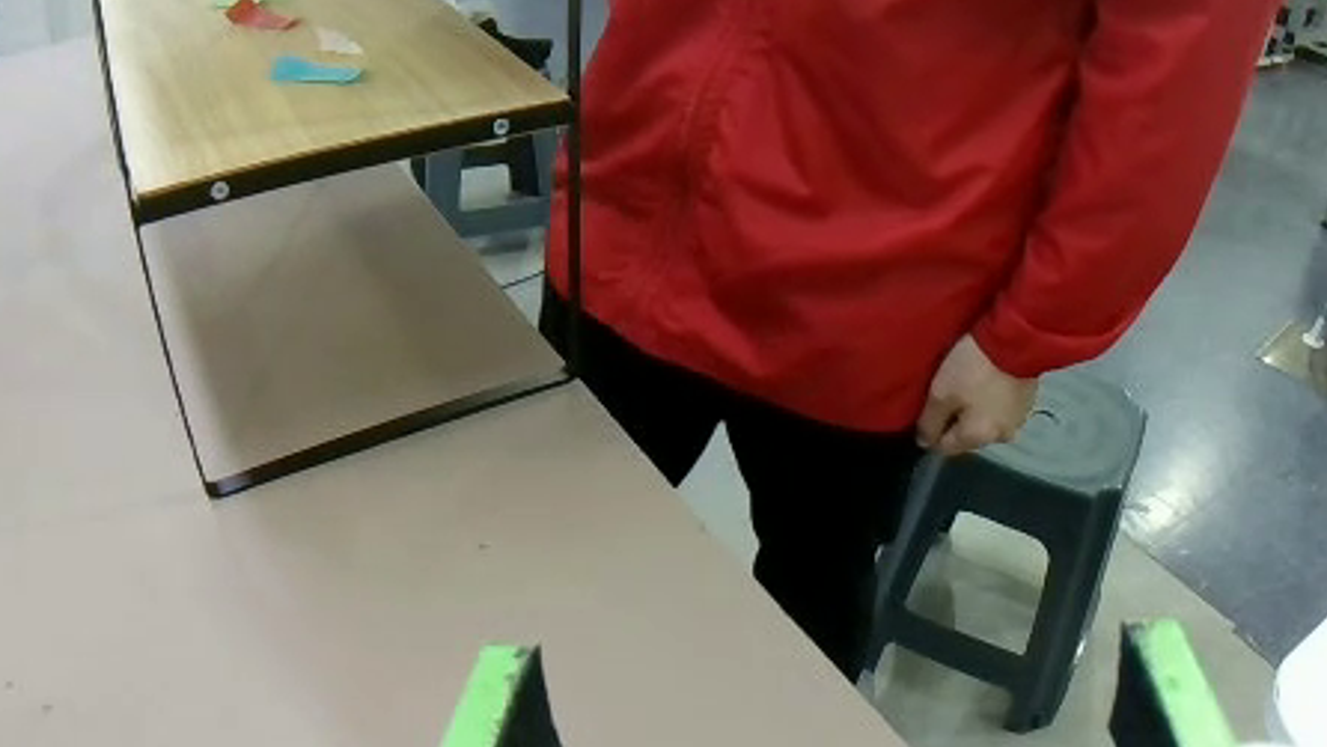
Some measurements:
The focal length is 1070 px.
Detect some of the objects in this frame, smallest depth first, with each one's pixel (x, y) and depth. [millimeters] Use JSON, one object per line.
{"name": "blue paper scrap", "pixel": [287, 69], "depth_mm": 480}
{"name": "dark gray plastic stool", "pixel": [1063, 477], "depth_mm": 1234}

